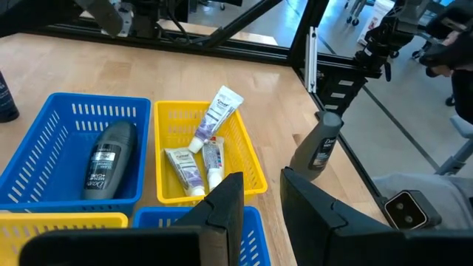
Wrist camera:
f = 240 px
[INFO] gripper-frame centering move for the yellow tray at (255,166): 0.9cm to the right; 7.2cm down.
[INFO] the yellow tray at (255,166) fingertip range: 16.7cm.
